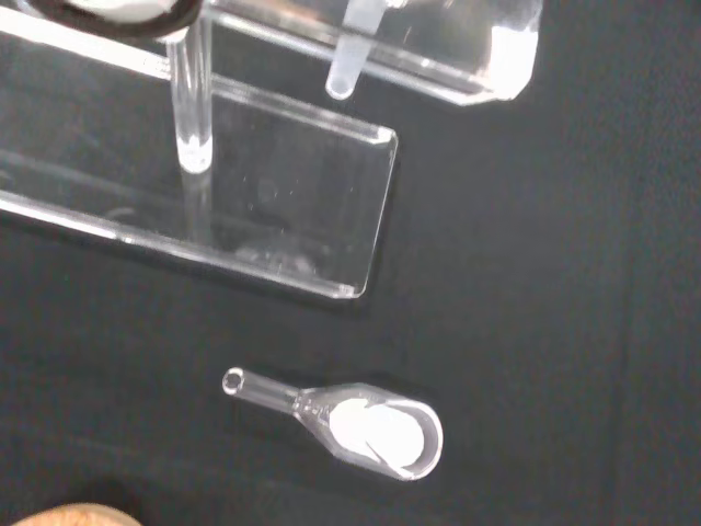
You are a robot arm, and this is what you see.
(1) What distance is pixel (217, 121) from the camera at (centimeters)? Roughly is fine. Spell it out.
Solution: thirty-five centimetres
(2) Where along the depth axis is pixel (483, 352), counting from the camera (centimeters)? Roughly is fine. Spell it out.
Solution: thirty-five centimetres
(3) What's the straight distance from pixel (401, 278) over to pixel (217, 121) (centimeters)? Roughly is fine. Spell it out.
Solution: thirteen centimetres
(4) Compute the depth of pixel (423, 361) in camera coordinates. Use centimeters. Roughly is fine. Spell it out.
Solution: thirty-four centimetres
(5) Can you tell how far pixel (607, 413) is from the camera (centimeters)? Roughly is fine. Spell it out.
Solution: thirty-five centimetres
(6) Could you estimate how far pixel (401, 278) is from the camera (centimeters)? Roughly is fine. Spell it out.
Solution: thirty-five centimetres
(7) How far is pixel (191, 253) from me, looking through this camera (centimeters)? Roughly is fine. Spell it out.
Solution: thirty-three centimetres
(8) Is the camera more than 62 centimetres away from pixel (533, 315)? Answer yes or no.
Solution: no
